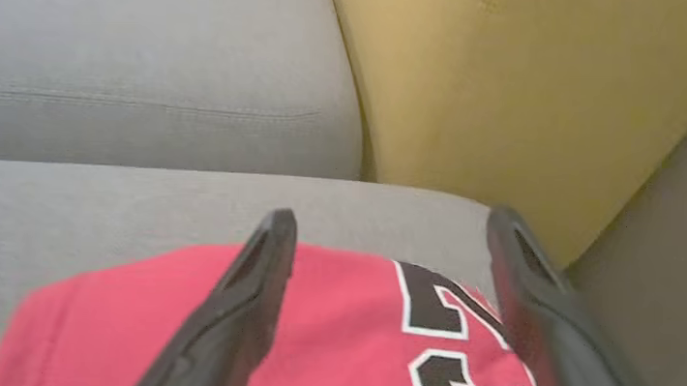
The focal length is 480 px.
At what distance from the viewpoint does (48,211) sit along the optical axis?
0.885 ft

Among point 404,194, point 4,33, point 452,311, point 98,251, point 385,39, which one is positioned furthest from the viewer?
point 385,39

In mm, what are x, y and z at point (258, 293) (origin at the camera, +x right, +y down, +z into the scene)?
(-15, 17, 85)

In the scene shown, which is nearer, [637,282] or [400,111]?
[400,111]

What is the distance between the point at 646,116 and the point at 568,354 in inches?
17.88

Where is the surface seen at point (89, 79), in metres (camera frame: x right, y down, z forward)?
(-0.209, -0.094, 0.407)

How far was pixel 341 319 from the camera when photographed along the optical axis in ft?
0.592

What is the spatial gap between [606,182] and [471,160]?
168mm

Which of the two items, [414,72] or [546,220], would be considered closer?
[414,72]

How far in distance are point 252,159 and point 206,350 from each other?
15.00 inches

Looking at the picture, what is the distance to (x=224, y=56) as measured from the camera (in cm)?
45.3

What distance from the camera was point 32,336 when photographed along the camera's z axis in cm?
16.6

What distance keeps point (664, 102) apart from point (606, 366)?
1.497 ft

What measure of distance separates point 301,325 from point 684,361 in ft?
1.752

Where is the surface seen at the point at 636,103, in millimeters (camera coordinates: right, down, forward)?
(271, -83, 417)

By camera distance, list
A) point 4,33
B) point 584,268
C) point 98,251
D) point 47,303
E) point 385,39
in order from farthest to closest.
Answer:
point 584,268 → point 385,39 → point 4,33 → point 98,251 → point 47,303

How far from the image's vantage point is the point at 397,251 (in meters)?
0.308

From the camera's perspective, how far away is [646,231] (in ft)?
1.720

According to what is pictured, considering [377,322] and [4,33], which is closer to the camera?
[377,322]

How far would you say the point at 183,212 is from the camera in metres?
0.292

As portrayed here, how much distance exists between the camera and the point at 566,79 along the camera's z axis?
38.9cm

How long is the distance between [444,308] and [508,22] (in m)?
0.255

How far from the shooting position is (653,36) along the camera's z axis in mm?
366
